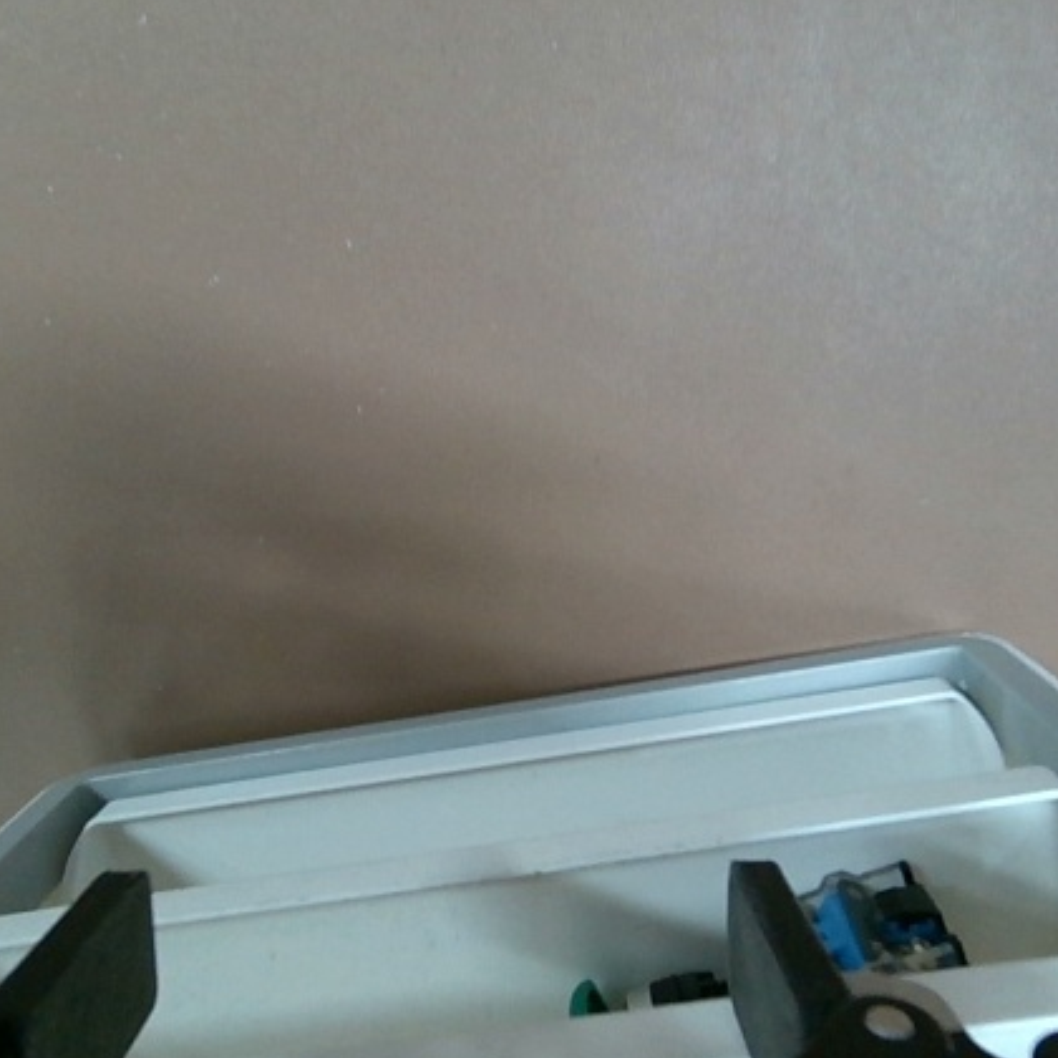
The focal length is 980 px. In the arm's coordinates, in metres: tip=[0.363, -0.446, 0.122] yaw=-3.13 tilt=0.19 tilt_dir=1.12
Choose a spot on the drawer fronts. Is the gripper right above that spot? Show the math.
Drawer fronts: pixel (452, 908)
Spot straight below the gripper: (509, 623)
Error right in the picture ≈ -0.004 m
Error up in the picture ≈ -0.029 m
Picture right, in the arm's axes = (cos(yaw), sin(yaw)) = (cos(-3.13), sin(-3.13)) = (-1.000, -0.012)
Picture up, in the arm's axes = (-sin(yaw), cos(yaw)) = (0.012, -1.000)
Move = error right × picture right + error up × picture up = -0.004 × (-1.000, -0.012) + (-0.029) × (0.012, -1.000) = (0.004, 0.029) m
Target = tip + move = (0.363, -0.446) + (0.004, 0.029) = (0.367, -0.417) m
Distance to move = √(0.004² + 0.029²) = 0.029 m
Lined up (within 0.02 m)? 0.029 ≥ 0.02, so no
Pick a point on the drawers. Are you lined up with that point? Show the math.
Drawers: pixel (527, 933)
Spot straight below the gripper: (509, 623)
Error right in the picture ≈ 0.012 m
Error up in the picture ≈ -0.034 m
Picture right, in the arm's axes = (cos(yaw), sin(yaw)) = (cos(-3.13), sin(-3.13)) = (-1.000, -0.012)
Picture up, in the arm's axes = (-sin(yaw), cos(yaw)) = (0.012, -1.000)
Move = error right × picture right + error up × picture up = 0.012 × (-1.000, -0.012) + (-0.034) × (0.012, -1.000) = (-0.012, 0.034) m
Target = tip + move = (0.363, -0.446) + (-0.012, 0.034) = (0.351, -0.412) m
Distance to move = √((-0.012)² + 0.034²) = 0.036 m
Lined up (within 0.02 m)? 0.036 ≥ 0.02, so no
